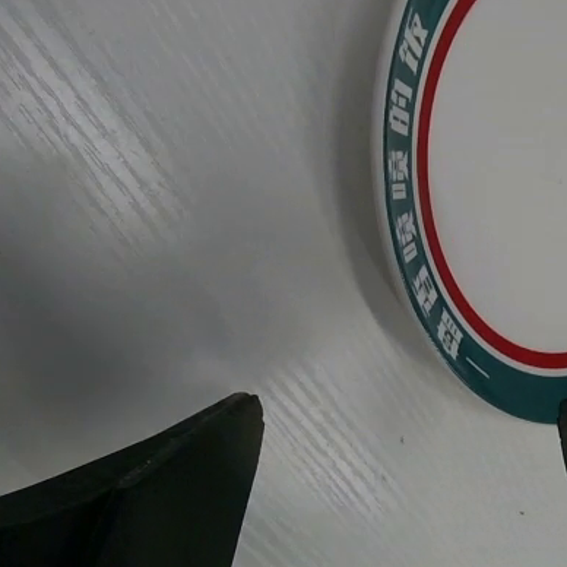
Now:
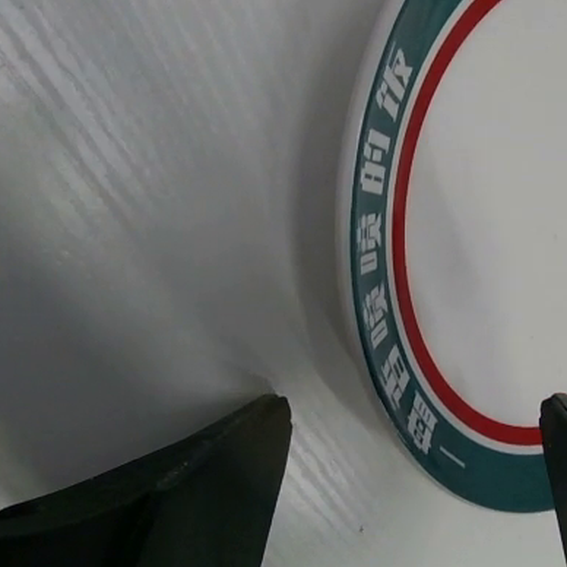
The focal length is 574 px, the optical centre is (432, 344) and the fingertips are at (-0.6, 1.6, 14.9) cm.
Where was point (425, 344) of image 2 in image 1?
[449, 267]
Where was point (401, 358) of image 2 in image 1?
[429, 277]
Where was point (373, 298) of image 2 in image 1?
[403, 222]
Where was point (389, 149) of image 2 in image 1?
[412, 98]
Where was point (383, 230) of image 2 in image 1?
[410, 165]
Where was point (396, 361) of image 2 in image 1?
[425, 279]
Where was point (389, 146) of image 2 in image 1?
[411, 96]
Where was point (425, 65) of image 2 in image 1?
[439, 27]
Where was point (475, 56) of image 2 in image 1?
[480, 22]
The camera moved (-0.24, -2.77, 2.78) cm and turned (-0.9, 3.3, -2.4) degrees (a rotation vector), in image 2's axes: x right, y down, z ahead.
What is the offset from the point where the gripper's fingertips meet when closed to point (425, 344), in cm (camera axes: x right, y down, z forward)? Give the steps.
In image 1: (449, 267)
Lens distortion: small
Corrected for the turn = (449, 267) rotated by (0.9, -3.3, 2.4) degrees = (419, 258)
Shift in y = 258 - 344 = -86 px
Pixels from centre = 258 - 344 = -86 px
Depth = (focal length · move down - pixels from centre · move ahead) / shift = (574 · (-2.77) - (-86) · 2.78) / (-86) = (-1589.98 - (-239.08)) / (-86) = -1350.9 / (-86) = 15.7 cm
Right of the camera = (x - centre x) · depth / focal length = (425 - 432) · 15.7 / 574 = -0.2 cm
Down from the camera = (y - centre y) · depth / focal length = (344 - 344) · 15.7 / 574 = 0.0 cm
Offset = (right, down, depth) - fingertips = (-0.2, 0.0, 15.7) - (-0.6, 1.6, 14.9) = (0.4, -1.6, 0.8) cm
Between the fingers? no
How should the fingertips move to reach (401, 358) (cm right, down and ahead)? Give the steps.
In image 1: (429, 277)
Lens distortion: small
Corrected for the turn = (429, 277) rotated by (0.9, -3.3, 2.4) degrees = (399, 267)
Shift in y = 267 - 358 = -91 px
Pixels from centre = 267 - 344 = -77 px
Depth = (focal length · move down - pixels from centre · move ahead) / shift = (574 · (-2.77) - (-77) · 2.78) / (-91) = (-1589.98 - (-214.06)) / (-91) = -1375.92 / (-91) = 15.1 cm
Right of the camera = (x - centre x) · depth / focal length = (401 - 432) · 15.1 / 574 = -0.8 cm
Down from the camera = (y - centre y) · depth / focal length = (358 - 344) · 15.1 / 574 = 0.4 cm
Offset = (right, down, depth) - fingertips = (-0.8, 0.4, 15.1) - (-0.6, 1.6, 14.9) = (-0.2, -1.2, 0.2) cm
Between the fingers? maybe
